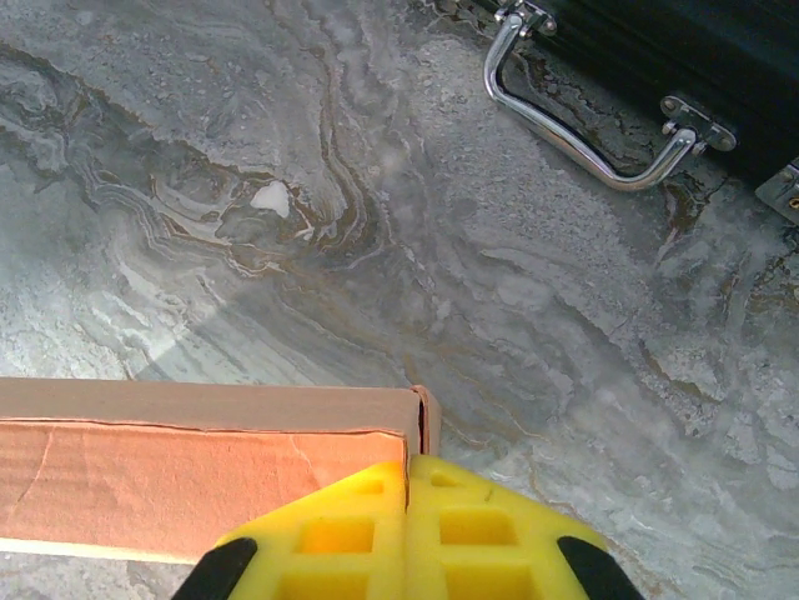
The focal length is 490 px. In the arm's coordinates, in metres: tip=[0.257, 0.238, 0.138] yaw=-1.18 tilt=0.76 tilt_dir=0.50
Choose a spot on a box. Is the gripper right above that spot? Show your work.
Box: pixel (187, 481)
Going straight down, the gripper lands at: (437, 469)
Gap right in the picture ≈ -0.049 m
Gap up in the picture ≈ 0.001 m
Picture right, in the arm's axes = (cos(yaw), sin(yaw)) = (cos(-1.18), sin(-1.18)) = (0.381, -0.925)
Picture up, in the arm's axes = (-sin(yaw), cos(yaw)) = (0.925, 0.381)
Move = gap right × picture right + gap up × picture up = -0.049 × (0.381, -0.925) + 0.001 × (0.925, 0.381) = (-0.018, 0.046) m
Goal = tip + move = (0.257, 0.238) + (-0.018, 0.046) = (0.239, 0.284) m
Length of the move = √((-0.018)² + 0.046²) = 0.049 m
Lined up (within 0.02 m)? 0.049 ≥ 0.02, so no
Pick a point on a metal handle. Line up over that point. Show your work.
Metal handle: pixel (576, 149)
Going straight down, the gripper lands at: (437, 469)
Gap right in the picture ≈ 0.073 m
Gap up in the picture ≈ 0.143 m
Picture right, in the arm's axes = (cos(yaw), sin(yaw)) = (cos(-1.18), sin(-1.18)) = (0.381, -0.925)
Picture up, in the arm's axes = (-sin(yaw), cos(yaw)) = (0.925, 0.381)
Move = gap right × picture right + gap up × picture up = 0.073 × (0.381, -0.925) + 0.143 × (0.925, 0.381) = (0.160, -0.013) m
Goal = tip + move = (0.257, 0.238) + (0.160, -0.013) = (0.417, 0.225) m
Length of the move = √(0.160² + (-0.013)²) = 0.161 m
Lined up before moving (within 0.02 m)? 0.161 ≥ 0.02, so no
